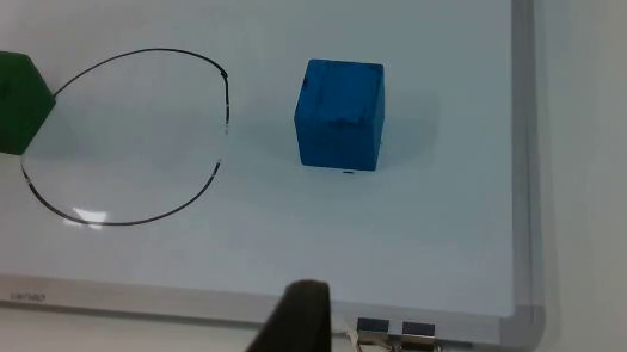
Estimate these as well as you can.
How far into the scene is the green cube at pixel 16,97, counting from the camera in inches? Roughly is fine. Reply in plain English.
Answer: Roughly 19in.
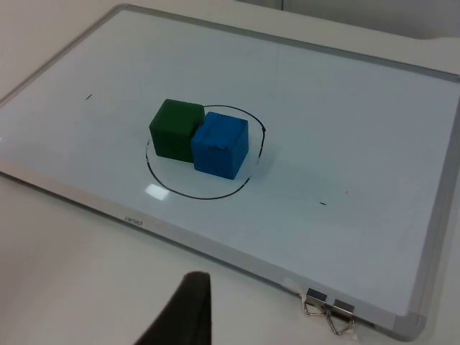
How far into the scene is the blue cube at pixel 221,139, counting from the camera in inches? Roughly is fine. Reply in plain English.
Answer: Roughly 18in.
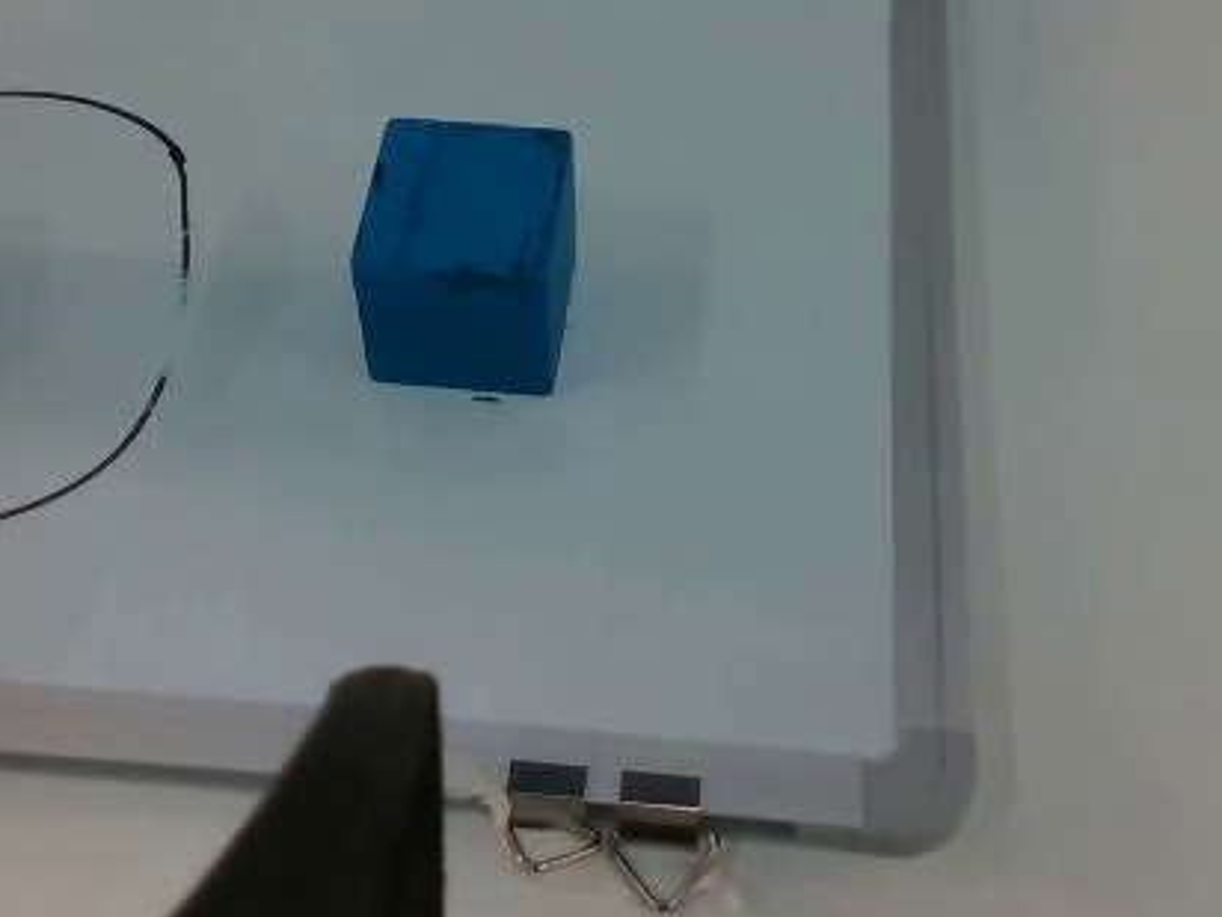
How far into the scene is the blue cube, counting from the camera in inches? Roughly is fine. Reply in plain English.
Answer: Roughly 17in.
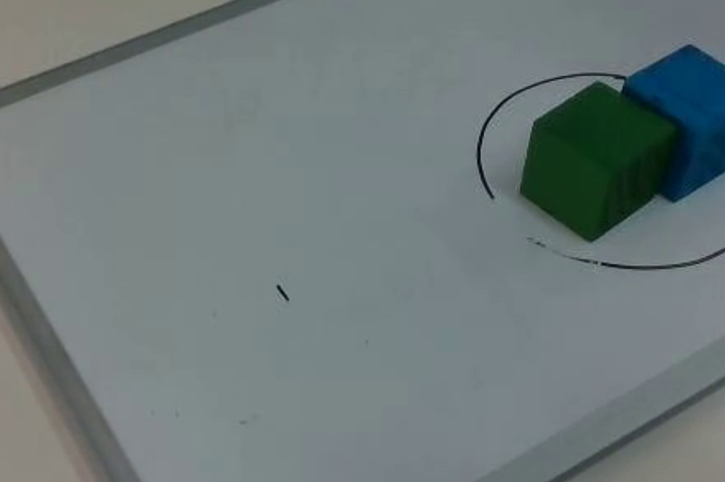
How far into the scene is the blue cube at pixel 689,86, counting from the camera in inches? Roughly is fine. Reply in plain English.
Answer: Roughly 20in.
